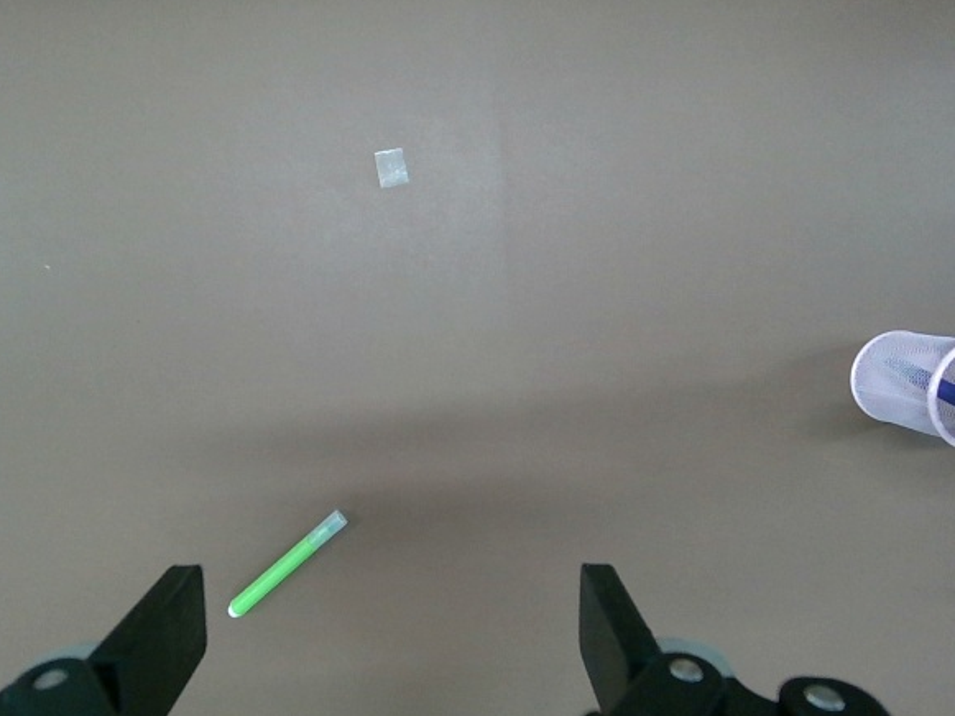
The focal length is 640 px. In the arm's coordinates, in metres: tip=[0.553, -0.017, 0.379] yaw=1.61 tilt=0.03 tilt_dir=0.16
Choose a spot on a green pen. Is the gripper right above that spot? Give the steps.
Green pen: pixel (327, 527)
Where the gripper would land: (421, 358)
Error right in the picture ≈ -0.085 m
Error up in the picture ≈ -0.147 m
Picture right, in the arm's axes = (cos(yaw), sin(yaw)) = (cos(1.61), sin(1.61)) = (-0.039, 0.999)
Picture up, in the arm's axes = (-sin(yaw), cos(yaw)) = (-0.999, -0.039)
Move = error right × picture right + error up × picture up = -0.085 × (-0.039, 0.999) + (-0.147) × (-0.999, -0.039) = (0.150, -0.079) m
New position = tip + move = (0.553, -0.017) + (0.150, -0.079) = (0.703, -0.096) m
Length of the move = √(0.150² + (-0.079)²) = 0.170 m
Lined up (within 0.02 m)? 0.170 ≥ 0.02, so no
